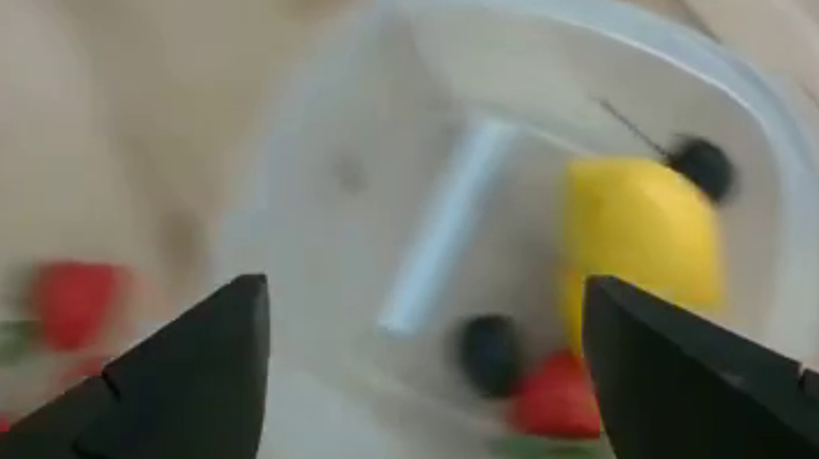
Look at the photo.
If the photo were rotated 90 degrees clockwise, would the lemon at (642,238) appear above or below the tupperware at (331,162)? below
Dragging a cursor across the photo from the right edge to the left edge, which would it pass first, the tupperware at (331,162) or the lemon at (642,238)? the lemon
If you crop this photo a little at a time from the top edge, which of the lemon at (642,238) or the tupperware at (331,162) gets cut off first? the tupperware
